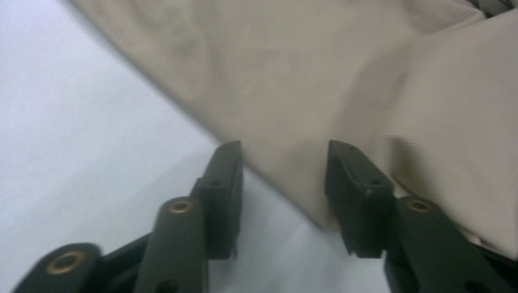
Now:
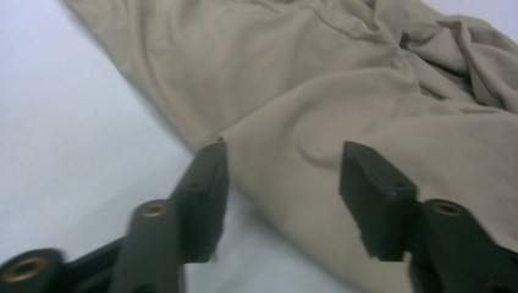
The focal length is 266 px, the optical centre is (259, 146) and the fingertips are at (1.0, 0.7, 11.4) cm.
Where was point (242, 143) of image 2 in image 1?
[183, 44]
